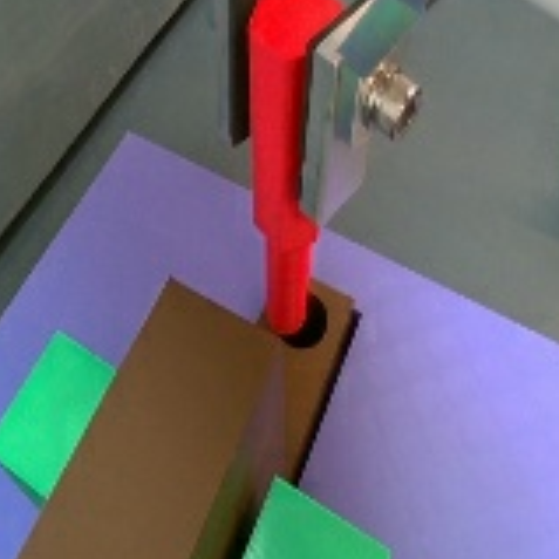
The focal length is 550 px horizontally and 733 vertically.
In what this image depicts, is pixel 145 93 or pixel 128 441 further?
pixel 145 93

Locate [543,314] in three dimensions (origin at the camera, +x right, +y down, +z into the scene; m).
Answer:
(0.131, 0.013, 0.279)

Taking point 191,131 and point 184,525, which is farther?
point 191,131

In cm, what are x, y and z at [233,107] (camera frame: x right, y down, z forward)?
(-1.3, -3.5, 14.9)

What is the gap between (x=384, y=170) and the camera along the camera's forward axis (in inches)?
12.72

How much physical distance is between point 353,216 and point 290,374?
0.130 metres

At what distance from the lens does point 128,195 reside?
9.77 inches

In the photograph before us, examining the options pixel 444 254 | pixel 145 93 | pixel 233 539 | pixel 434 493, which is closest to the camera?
pixel 233 539

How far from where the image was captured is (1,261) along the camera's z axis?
30.2 cm

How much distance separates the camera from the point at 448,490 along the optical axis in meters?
0.188

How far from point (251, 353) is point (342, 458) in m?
0.085

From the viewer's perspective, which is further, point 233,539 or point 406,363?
point 406,363

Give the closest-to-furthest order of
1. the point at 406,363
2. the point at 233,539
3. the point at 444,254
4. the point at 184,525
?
the point at 184,525 → the point at 233,539 → the point at 406,363 → the point at 444,254

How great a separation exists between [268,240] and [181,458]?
7.8 centimetres

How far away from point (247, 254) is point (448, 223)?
0.423 feet

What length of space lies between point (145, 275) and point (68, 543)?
0.132 meters

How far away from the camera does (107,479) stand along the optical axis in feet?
0.356

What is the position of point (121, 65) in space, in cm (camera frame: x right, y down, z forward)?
(-10.4, -10.6, 35.5)

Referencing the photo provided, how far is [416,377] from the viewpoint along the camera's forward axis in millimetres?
206

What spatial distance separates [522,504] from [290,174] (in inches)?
4.50

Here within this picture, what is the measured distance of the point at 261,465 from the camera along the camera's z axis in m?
0.137

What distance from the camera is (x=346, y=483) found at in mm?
189

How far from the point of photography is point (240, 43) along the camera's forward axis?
13.9 cm
